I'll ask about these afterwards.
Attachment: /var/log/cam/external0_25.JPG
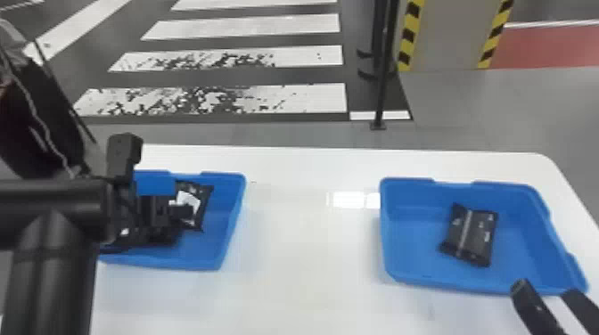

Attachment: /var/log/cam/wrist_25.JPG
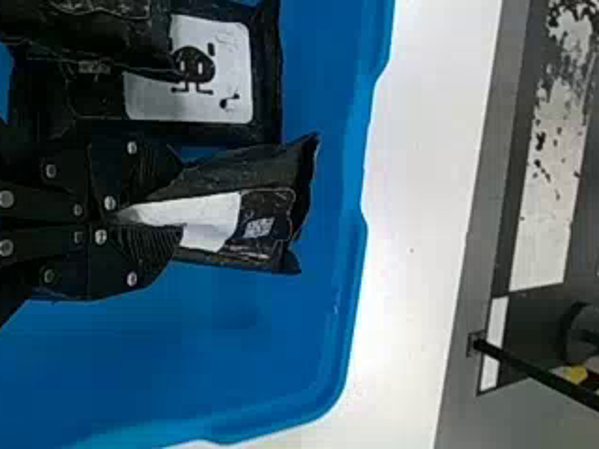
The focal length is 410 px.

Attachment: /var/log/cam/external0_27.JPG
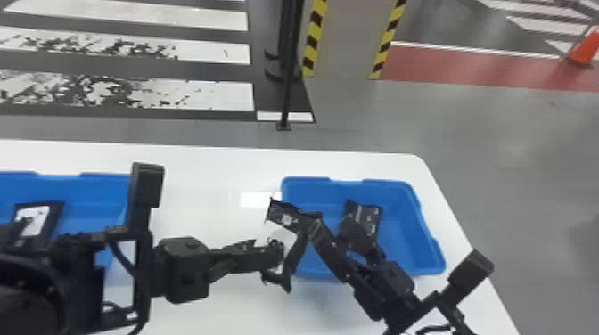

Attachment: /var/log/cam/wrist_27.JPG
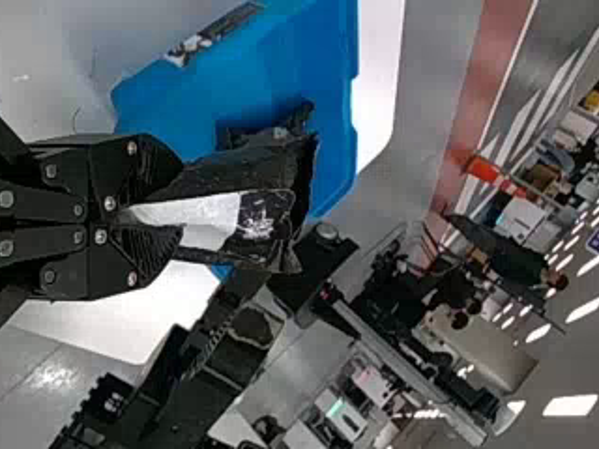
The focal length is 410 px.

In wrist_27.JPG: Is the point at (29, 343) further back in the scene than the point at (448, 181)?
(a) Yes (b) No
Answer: b
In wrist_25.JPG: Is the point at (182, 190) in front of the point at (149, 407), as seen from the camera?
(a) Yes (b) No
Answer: a
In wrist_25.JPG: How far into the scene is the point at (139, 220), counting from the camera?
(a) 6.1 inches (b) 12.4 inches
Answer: a
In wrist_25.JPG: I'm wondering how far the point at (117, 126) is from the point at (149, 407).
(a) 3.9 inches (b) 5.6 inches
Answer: b
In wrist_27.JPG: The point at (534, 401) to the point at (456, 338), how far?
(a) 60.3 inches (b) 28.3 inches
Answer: a
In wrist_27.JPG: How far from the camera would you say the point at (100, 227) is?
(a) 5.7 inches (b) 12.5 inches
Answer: a
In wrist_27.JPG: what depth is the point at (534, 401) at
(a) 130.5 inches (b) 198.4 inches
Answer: b
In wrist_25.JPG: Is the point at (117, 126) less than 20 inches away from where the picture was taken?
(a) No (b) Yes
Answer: b
